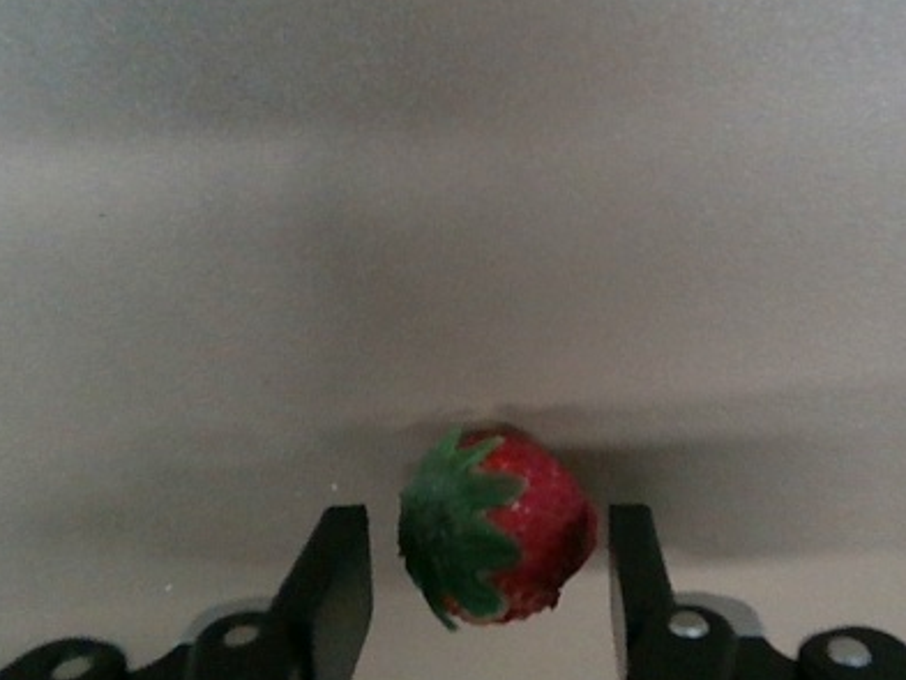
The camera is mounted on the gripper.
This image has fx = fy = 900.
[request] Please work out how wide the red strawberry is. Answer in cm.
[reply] 3.2 cm
